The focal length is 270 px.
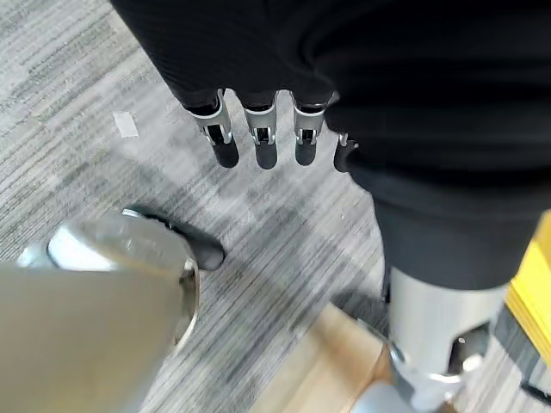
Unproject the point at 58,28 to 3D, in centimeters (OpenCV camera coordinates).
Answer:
(-40.2, -35.0, 48.1)

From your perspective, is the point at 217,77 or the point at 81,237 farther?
the point at 81,237

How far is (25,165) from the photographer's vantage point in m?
0.456

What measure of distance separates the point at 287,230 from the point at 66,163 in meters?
0.421

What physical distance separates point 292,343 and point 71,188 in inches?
20.26

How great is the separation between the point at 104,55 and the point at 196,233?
37.2cm

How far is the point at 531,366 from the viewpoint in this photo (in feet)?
2.753

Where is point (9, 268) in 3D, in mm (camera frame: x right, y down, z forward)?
(-124, 21, 122)

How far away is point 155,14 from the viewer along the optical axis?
64 millimetres

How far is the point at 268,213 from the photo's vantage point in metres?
0.568

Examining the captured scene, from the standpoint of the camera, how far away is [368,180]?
6.7 cm

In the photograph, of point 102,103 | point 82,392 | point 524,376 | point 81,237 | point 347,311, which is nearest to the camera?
point 82,392

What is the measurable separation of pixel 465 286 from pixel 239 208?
508mm

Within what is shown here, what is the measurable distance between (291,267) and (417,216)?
1.739 ft

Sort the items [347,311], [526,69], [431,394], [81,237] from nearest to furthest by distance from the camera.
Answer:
[526,69]
[431,394]
[81,237]
[347,311]

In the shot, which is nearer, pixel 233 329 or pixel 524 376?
pixel 233 329

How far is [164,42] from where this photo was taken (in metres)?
0.074

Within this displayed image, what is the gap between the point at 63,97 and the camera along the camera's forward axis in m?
0.476

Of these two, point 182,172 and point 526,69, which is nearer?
point 526,69

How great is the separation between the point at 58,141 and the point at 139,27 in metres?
0.541

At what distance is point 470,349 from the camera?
0.070 m

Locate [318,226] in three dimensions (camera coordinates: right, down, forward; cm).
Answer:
(8.4, 1.0, 60.2)

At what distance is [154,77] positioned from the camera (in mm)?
520
